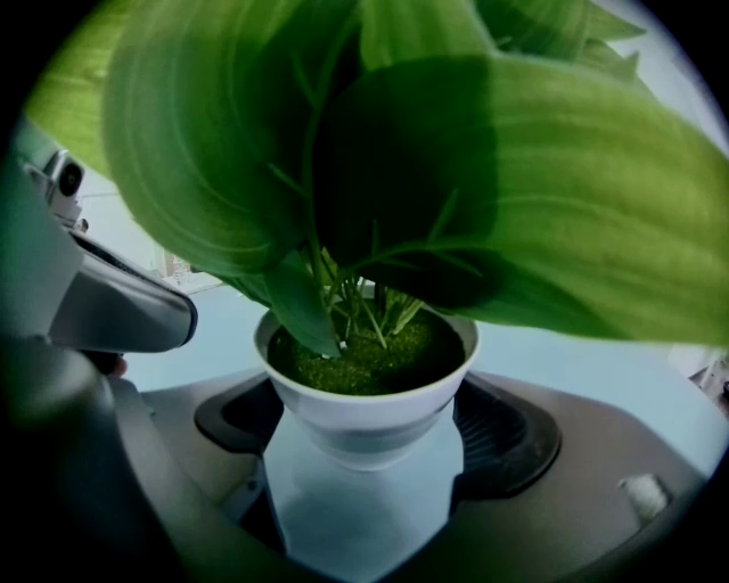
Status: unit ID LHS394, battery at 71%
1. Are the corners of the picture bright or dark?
The corners are dark, with black shading around a rounded view.
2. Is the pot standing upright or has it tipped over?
The pot is standing upright.
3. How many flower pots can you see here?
There is one pot in view.
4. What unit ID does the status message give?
The unit ID is LHS394.
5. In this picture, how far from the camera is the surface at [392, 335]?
10.6 cm
